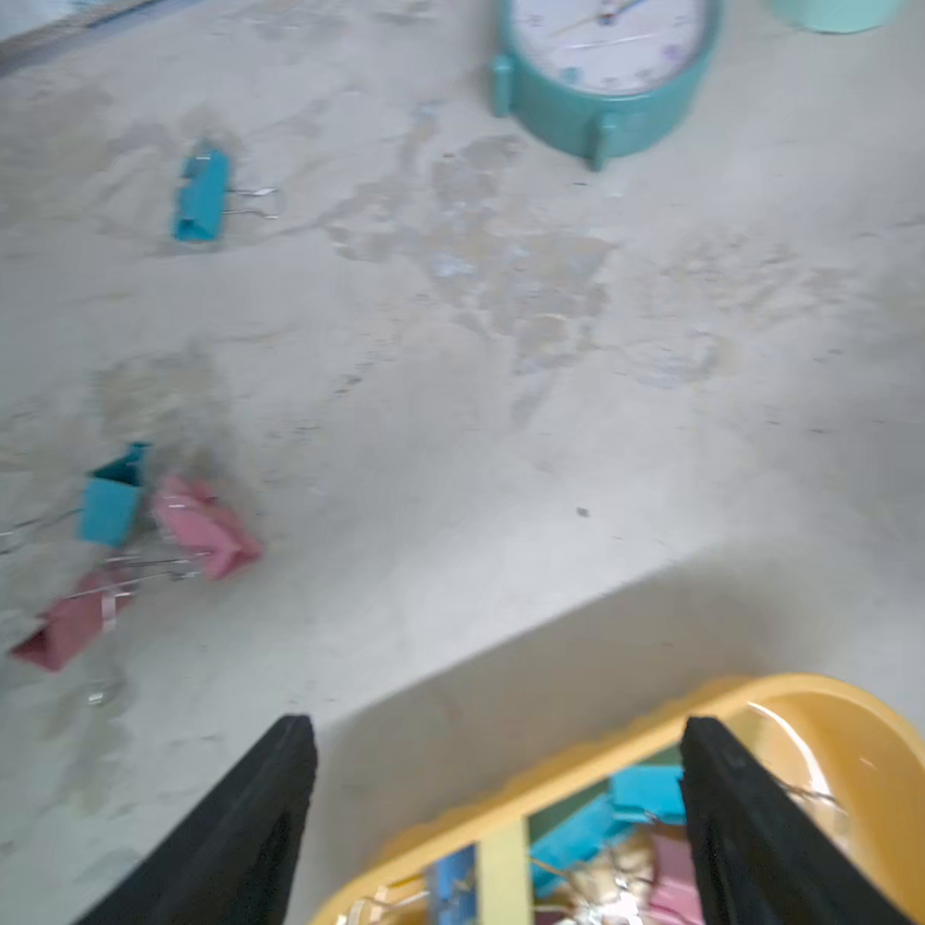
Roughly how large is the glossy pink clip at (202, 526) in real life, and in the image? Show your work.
Physical size ≈ 5.4 cm
Endpoints: (161, 484), (241, 566)
Size in the image = √((241 − 161)² + (566 − 484)²) = 115 px
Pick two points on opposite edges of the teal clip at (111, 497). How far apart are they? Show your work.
Physical size ≈ 4.0 cm
Endpoints: (102, 543), (120, 458)
Size in the image = √((120 − 102)² + (543 − 458)²) = 87 px
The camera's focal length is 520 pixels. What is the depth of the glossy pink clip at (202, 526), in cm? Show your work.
Distance = focal length × physical size / size in the image = 520 × 5.4 / 115 = 24.4 cm
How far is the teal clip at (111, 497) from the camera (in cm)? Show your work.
Distance = focal length × physical size / size in the image = 520 × 4.0 / 87 = 23.9 cm
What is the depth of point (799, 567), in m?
0.256
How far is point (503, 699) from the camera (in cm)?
24.4
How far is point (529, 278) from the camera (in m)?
0.291
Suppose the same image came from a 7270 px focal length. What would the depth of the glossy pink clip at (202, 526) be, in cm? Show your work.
Distance = focal length × physical size / size in the image = 7270 × 5.4 / 115 = 341.4 cm
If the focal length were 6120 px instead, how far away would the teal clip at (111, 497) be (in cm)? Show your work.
Distance = focal length × physical size / size in the image = 6120 × 4.0 / 87 = 281.4 cm
